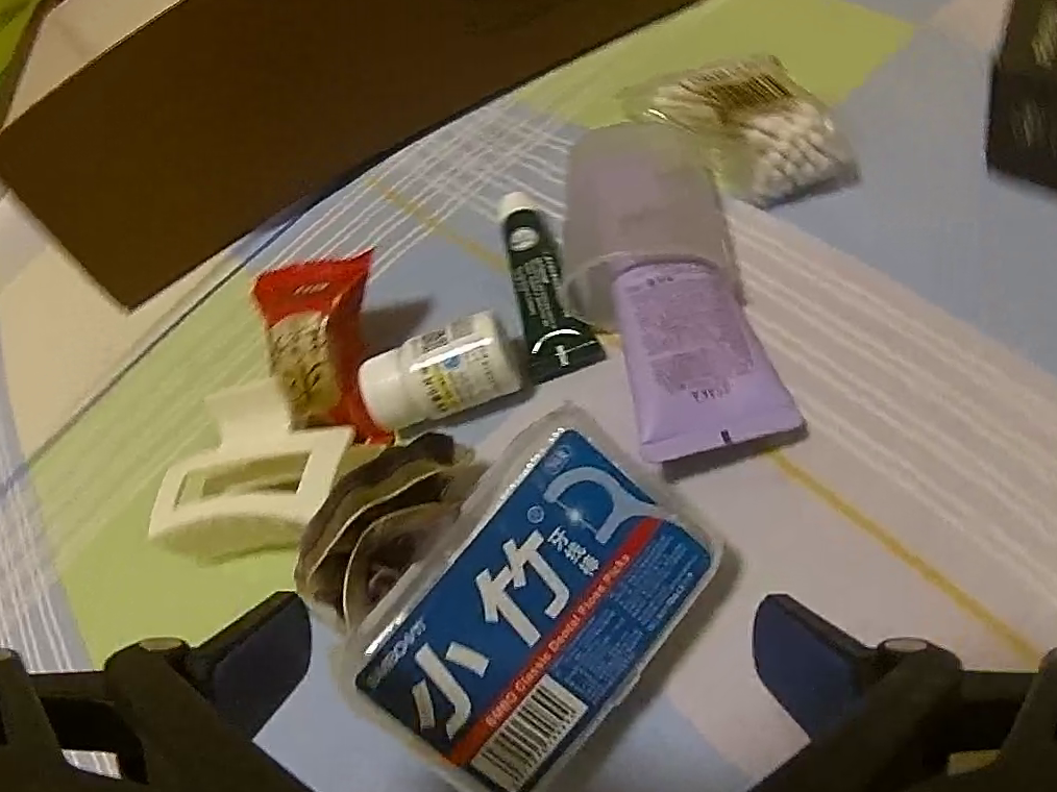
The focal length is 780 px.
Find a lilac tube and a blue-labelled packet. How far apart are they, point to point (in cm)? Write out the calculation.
Lilac tube: at (705, 389), depth ≈ 20.7 cm
Blue-labelled packet: at (537, 610), depth ≈ 16.2 cm
Difference in the image plane ≈ 6.6 cm
Depth difference = 20.7 - 16.2 = 4.5 cm
Straight-line distance = √(difference in the image plane² + depth difference²) = √(6.6² + 4.5²) = 8.0 cm
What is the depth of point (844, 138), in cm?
24.3
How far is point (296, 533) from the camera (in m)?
0.219
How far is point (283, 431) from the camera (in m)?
0.226
